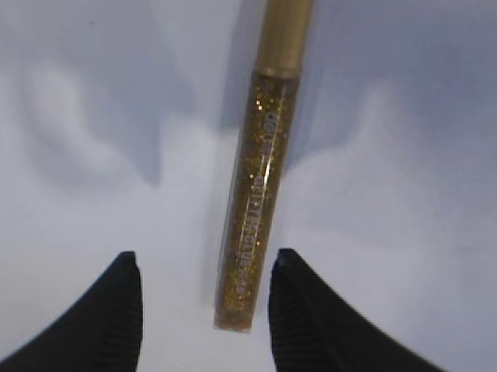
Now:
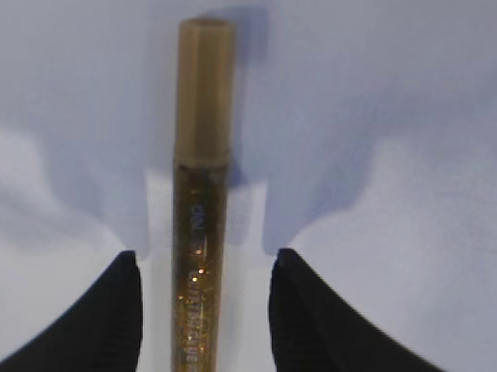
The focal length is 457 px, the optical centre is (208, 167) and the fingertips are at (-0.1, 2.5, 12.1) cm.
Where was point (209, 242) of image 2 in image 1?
[276, 150]
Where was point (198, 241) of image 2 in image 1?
[267, 147]
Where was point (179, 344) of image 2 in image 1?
[234, 249]
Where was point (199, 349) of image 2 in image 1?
[252, 253]
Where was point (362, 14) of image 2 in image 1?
out of view
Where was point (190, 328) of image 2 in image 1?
[247, 233]
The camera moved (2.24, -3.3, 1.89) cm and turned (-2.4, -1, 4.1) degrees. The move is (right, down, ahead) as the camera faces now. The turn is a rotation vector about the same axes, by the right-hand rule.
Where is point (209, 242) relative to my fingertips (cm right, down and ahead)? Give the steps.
Match in image 1: (276, 150)
Lens distortion: small
Corrected for the turn = (276, 150) rotated by (2.4, 1, -4.1) degrees = (282, 126)
Parallax in y = 126 - 242 = -116 px
Pixels from centre = 126 - 167 = -41 px
Depth = (focal length * move down - pixels from centre * move ahead) / parallax = (457 * (-3.3) - (-41) * 1.89) / (-116) = (-1508.1 - (-77.49)) / (-116) = -1430.61 / (-116) = 12.3 cm
Right of the camera = (x - centre x) * depth / focal length = (209 - 208) * 12.3 / 457 = 0.0 cm
Down from the camera = (y - centre y) * depth / focal length = (242 - 167) * 12.3 / 457 = 2.0 cm
From the fingertips = (right, down, depth) - fingertips = (0.0, 2.0, 12.3) - (-0.1, 2.5, 12.1) = (0.1, -0.5, 0.2) cm
Between the fingers? yes
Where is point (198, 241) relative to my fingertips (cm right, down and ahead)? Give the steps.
Match in image 1: (267, 147)
Lens distortion: small
Corrected for the turn = (267, 147) rotated by (2.4, 1, -4.1) degrees = (273, 123)
Parallax in y = 123 - 241 = -118 px
Pixels from centre = 123 - 167 = -44 px
Depth = (focal length * move down - pixels from centre * move ahead) / parallax = (457 * (-3.3) - (-44) * 1.89) / (-118) = (-1508.1 - (-83.16)) / (-118) = -1424.94 / (-118) = 12.1 cm
Right of the camera = (x - centre x) * depth / focal length = (198 - 208) * 12.1 / 457 = -0.3 cm
Down from the camera = (y - centre y) * depth / focal length = (241 - 167) * 12.1 / 457 = 2.0 cm
From the fingertips = (right, down, depth) - fingertips = (-0.3, 2.0, 12.1) - (-0.1, 2.5, 12.1) = (-0.2, -0.5, 0.0) cm
Between the fingers? yes
